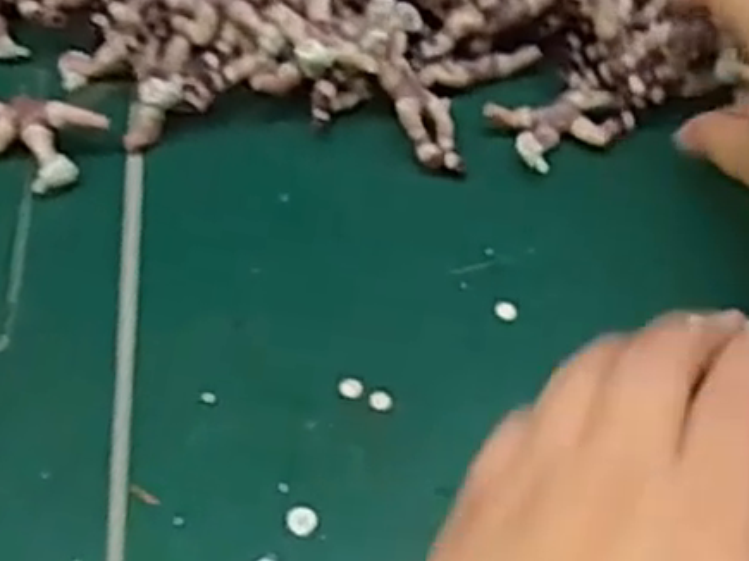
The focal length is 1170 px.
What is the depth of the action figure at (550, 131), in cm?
45.2
